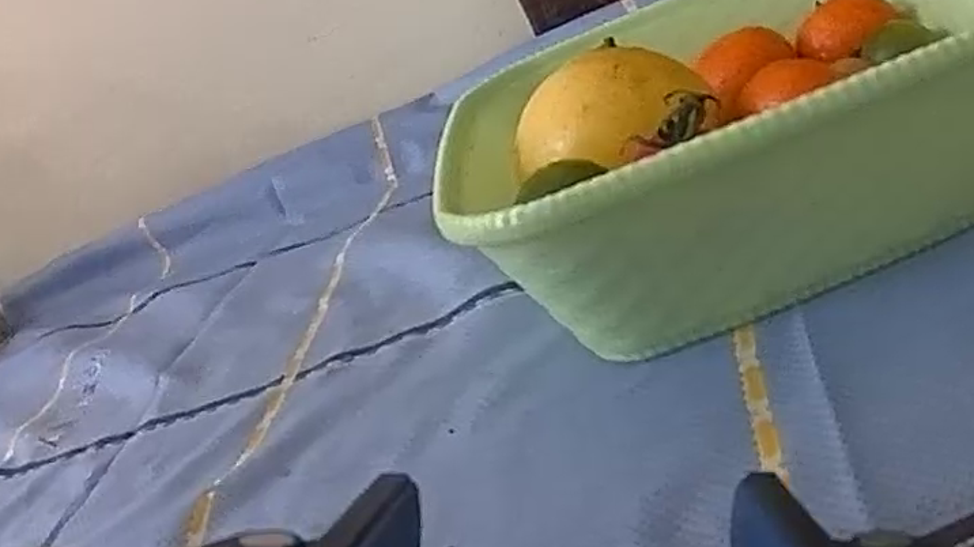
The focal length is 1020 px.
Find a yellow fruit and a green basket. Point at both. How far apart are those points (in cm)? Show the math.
Yellow fruit: at (604, 98), depth ≈ 27.5 cm
Green basket: at (679, 246), depth ≈ 23.3 cm
Difference across the image ≈ 4.4 cm
Depth difference = 27.5 − 23.3 = 4.2 cm
Total distance = √(difference across the image² + depth difference²) = √(4.4² + 4.2²) = 6.1 cm
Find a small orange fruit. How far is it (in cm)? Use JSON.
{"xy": [838, 25], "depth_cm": 33.1}
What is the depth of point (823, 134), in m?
0.219
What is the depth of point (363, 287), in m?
0.387
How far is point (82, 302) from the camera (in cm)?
57.8
